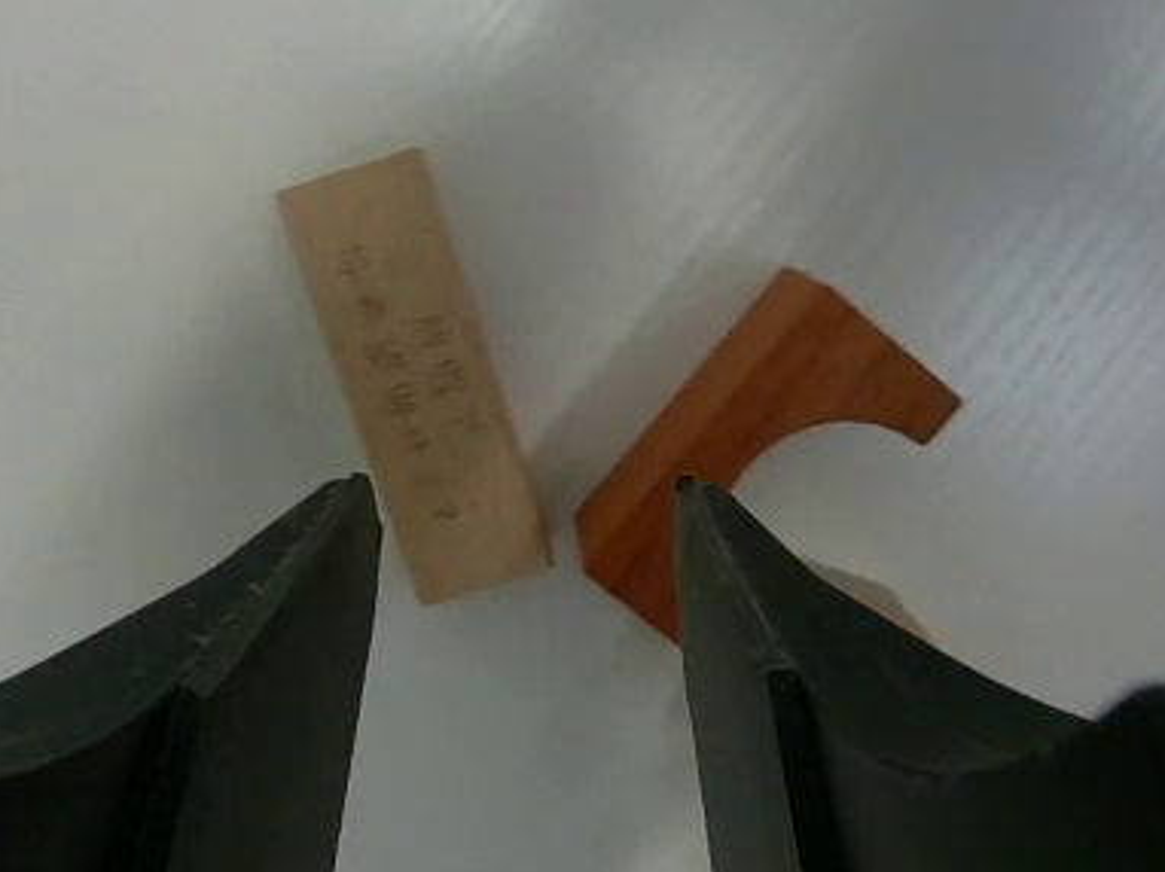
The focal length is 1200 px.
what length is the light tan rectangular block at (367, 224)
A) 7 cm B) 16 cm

A

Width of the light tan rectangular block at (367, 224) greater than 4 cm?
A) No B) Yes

A

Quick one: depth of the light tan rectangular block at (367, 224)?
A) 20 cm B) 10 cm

A

